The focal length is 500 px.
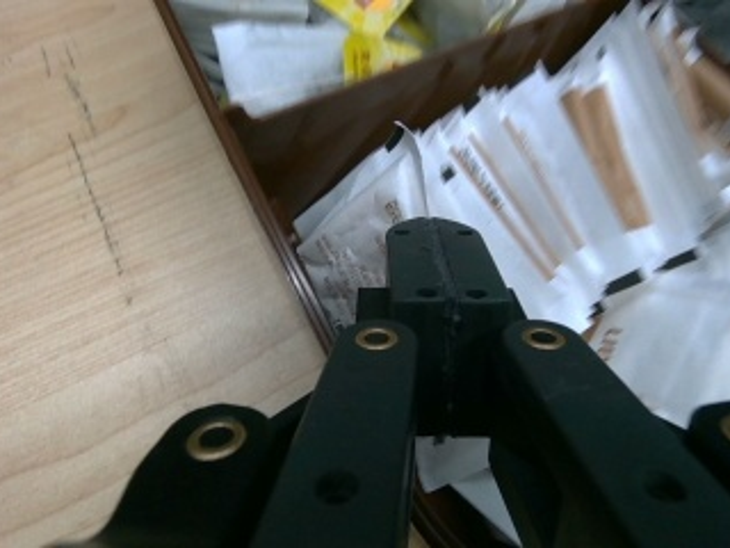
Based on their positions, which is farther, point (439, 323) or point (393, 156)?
point (393, 156)

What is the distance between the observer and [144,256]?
163mm

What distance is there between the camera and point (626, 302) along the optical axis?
108mm

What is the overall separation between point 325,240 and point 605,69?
0.09 metres

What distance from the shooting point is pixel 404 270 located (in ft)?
0.32

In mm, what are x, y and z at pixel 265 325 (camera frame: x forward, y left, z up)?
(152, 30, -16)

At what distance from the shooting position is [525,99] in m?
0.13

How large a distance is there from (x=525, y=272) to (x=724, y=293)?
0.04 m

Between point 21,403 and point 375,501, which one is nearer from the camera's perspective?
point 375,501

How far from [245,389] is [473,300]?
0.275ft

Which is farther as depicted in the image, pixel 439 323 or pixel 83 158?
pixel 83 158

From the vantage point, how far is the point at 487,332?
86 mm

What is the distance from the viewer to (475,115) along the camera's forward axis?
5.34 inches

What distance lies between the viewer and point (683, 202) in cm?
10.9

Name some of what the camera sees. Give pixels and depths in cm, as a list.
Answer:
- white packets [548,195]: 12.2 cm

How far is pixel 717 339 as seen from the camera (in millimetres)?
95

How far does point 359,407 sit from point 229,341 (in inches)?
3.75

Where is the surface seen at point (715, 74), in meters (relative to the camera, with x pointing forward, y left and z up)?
(0.122, -0.090, 0.052)
